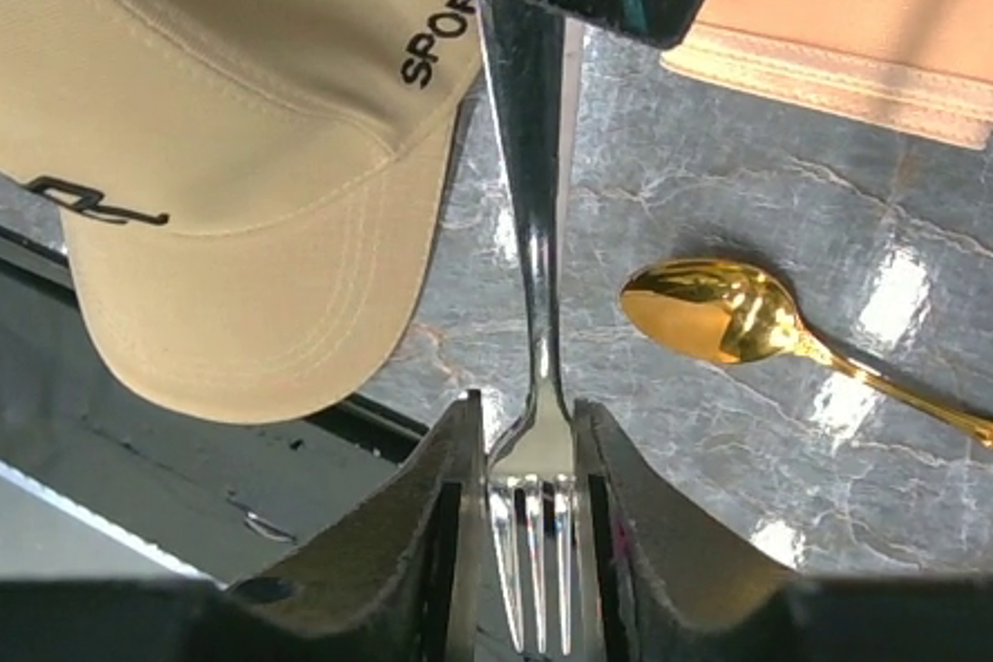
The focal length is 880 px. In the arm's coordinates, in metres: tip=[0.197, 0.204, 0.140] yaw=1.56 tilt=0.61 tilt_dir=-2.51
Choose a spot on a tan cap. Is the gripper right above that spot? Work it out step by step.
Tan cap: pixel (233, 83)
Going straight down, the gripper lands at: (528, 419)
Gap right in the picture ≈ -0.098 m
Gap up in the picture ≈ 0.044 m
Picture right, in the arm's axes = (cos(yaw), sin(yaw)) = (cos(1.56), sin(1.56)) = (0.011, 1.000)
Picture up, in the arm's axes = (-sin(yaw), cos(yaw)) = (-1.000, 0.011)
Move = gap right * picture right + gap up * picture up = -0.098 * (0.011, 1.000) + 0.044 * (-1.000, 0.011) = (-0.045, -0.098) m
New position = tip + move = (0.197, 0.204) + (-0.045, -0.098) = (0.152, 0.106) m
Length of the move = sqrt((-0.045)^2 + (-0.098)^2) = 0.108 m
Lined up (within 0.02 m)? 0.108 >= 0.02, so no
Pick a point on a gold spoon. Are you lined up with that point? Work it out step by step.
Gold spoon: pixel (710, 307)
Going straight down, the gripper lands at: (528, 419)
Gap right in the picture ≈ 0.007 m
Gap up in the picture ≈ -0.024 m (as if seen from straight overhead; perspective puts the point's pixel above the landing spot)
Picture right, in the arm's axes = (cos(yaw), sin(yaw)) = (cos(1.56), sin(1.56)) = (0.011, 1.000)
Picture up, in the arm's axes = (-sin(yaw), cos(yaw)) = (-1.000, 0.011)
Move = gap right * picture right + gap up * picture up = 0.007 * (0.011, 1.000) + (-0.024) * (-1.000, 0.011) = (0.024, 0.007) m
New position = tip + move = (0.197, 0.204) + (0.024, 0.007) = (0.221, 0.211) m
Length of the move = sqrt(0.024^2 + 0.007^2) = 0.025 m
Lined up (within 0.02 m)? 0.025 >= 0.02, so no
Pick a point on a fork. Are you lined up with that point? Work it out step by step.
Fork: pixel (531, 43)
Going straight down, the gripper lands at: (528, 419)
Gap right in the picture ≈ 0.011 m
Gap up in the picture ≈ 0.064 m
Picture right, in the arm's axes = (cos(yaw), sin(yaw)) = (cos(1.56), sin(1.56)) = (0.011, 1.000)
Picture up, in the arm's axes = (-sin(yaw), cos(yaw)) = (-1.000, 0.011)
Move = gap right * picture right + gap up * picture up = 0.011 * (0.011, 1.000) + 0.064 * (-1.000, 0.011) = (-0.064, 0.012) m
New position = tip + move = (0.197, 0.204) + (-0.064, 0.012) = (0.133, 0.216) m
Length of the move = sqrt((-0.064)^2 + 0.012^2) = 0.065 m
Lined up (within 0.02 m)? 0.065 >= 0.02, so no
